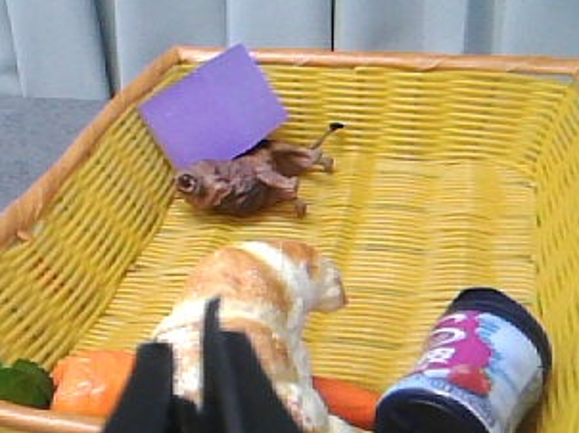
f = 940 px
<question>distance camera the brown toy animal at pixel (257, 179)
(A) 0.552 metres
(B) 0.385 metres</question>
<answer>A</answer>
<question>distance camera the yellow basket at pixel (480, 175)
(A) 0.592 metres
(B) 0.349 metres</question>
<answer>A</answer>
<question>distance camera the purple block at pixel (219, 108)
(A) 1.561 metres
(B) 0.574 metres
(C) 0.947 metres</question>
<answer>B</answer>
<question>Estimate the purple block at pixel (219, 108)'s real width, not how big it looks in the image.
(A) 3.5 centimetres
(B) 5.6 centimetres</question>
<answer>B</answer>
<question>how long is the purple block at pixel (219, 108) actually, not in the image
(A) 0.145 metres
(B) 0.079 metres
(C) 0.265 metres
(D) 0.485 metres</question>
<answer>B</answer>
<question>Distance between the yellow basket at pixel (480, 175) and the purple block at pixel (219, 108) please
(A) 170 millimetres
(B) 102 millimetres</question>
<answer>A</answer>
